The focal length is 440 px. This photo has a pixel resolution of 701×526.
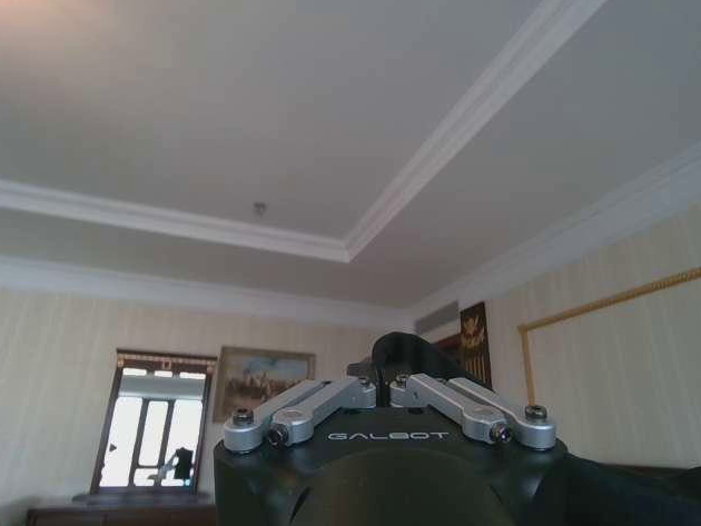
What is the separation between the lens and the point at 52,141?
2121 mm

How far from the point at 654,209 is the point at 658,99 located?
0.624m

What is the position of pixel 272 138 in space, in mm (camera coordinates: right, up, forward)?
(-371, 588, 2078)

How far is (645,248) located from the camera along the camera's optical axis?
208.3cm

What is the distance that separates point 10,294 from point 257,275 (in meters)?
1.787

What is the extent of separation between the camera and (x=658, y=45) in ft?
4.663

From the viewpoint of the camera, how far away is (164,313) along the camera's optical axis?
3524 mm

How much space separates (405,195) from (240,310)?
6.585 feet

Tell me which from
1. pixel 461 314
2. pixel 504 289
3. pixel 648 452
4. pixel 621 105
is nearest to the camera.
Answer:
pixel 621 105

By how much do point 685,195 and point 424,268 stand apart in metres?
1.680

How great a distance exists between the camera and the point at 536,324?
2.663 meters

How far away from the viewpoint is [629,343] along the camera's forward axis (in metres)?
2.083

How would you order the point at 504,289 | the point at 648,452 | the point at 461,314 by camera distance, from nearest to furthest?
the point at 648,452
the point at 504,289
the point at 461,314

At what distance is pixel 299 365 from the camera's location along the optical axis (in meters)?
3.752

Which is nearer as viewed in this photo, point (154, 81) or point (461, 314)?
point (154, 81)

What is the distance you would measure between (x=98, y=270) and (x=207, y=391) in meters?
1.277

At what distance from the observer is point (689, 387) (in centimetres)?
180.1

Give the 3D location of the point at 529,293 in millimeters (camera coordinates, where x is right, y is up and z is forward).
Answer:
(1137, -193, 2784)

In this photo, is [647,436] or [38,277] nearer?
[647,436]

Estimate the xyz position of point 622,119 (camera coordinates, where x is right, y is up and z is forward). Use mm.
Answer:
(1091, 576, 1751)

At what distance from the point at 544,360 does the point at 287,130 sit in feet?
6.374

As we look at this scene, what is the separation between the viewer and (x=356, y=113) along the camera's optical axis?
6.288ft

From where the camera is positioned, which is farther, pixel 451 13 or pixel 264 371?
pixel 264 371
